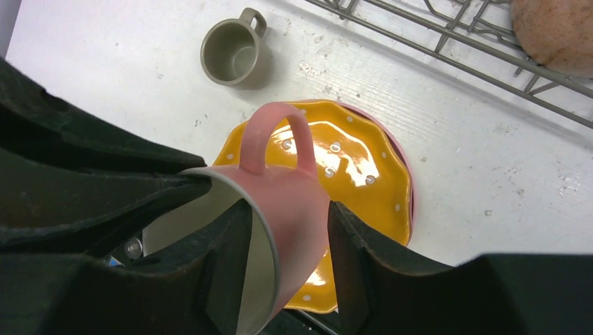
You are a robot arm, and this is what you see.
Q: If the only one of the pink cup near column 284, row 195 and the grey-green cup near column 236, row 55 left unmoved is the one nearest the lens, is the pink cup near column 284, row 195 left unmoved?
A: yes
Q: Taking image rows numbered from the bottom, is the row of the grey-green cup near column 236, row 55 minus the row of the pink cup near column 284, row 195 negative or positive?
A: positive
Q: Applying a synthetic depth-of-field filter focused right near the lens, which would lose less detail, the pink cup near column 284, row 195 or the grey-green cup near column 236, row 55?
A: the pink cup
